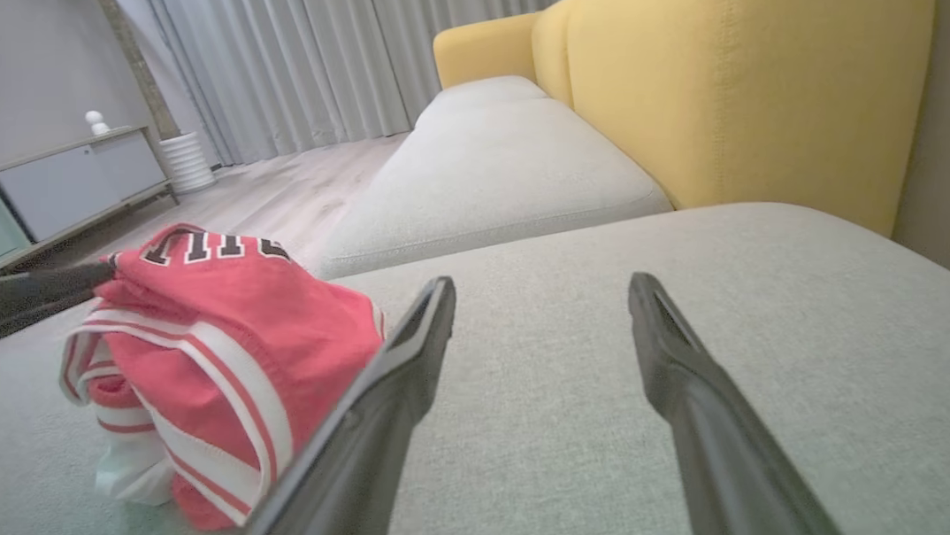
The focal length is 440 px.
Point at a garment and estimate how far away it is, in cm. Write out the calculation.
Pixel: (226, 325)
Edges: (123, 499), (276, 243)
Size in the image = sqrt((276 - 123)^2 + (499 - 243)^2) = 298 px
Actual size ≈ 15.0 cm
Distance = focal length * actual size / size in the image = 440 * 15.0 / 298 = 22.1 cm
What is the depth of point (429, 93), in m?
3.54
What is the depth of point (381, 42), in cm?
333.4
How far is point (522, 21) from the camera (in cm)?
260.6
